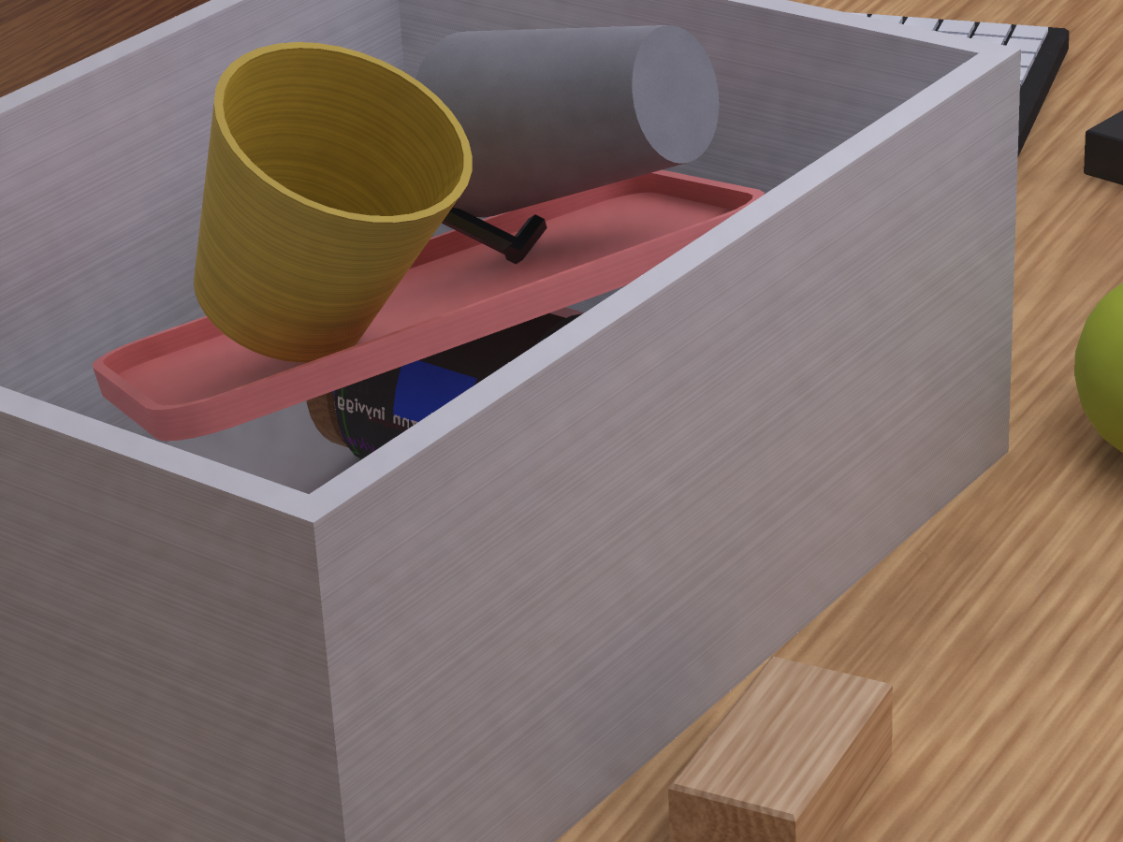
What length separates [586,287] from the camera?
39.61 inches

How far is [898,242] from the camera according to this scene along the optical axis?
3.417 ft

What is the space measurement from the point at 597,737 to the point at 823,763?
7.6 cm

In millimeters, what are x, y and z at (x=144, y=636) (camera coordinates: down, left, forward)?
(64, 124, 873)

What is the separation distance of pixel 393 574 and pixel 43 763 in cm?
16.3

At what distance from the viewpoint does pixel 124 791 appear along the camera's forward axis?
91.3 cm

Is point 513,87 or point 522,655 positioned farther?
point 513,87

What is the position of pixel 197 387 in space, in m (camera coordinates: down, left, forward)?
(-0.012, 0.128, 1.033)

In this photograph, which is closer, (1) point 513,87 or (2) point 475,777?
(2) point 475,777

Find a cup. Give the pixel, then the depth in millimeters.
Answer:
(572, 108), 1031 millimeters

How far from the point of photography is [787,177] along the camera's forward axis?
115.7cm

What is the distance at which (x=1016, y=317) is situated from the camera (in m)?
1.264

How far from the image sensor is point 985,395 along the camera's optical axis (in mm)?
1132

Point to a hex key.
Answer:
[496,236]

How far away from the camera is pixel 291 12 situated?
1.189 m

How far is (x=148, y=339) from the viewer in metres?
1.103

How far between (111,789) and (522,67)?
0.301 meters

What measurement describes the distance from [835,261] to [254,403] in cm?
20.4

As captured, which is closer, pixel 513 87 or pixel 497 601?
pixel 497 601
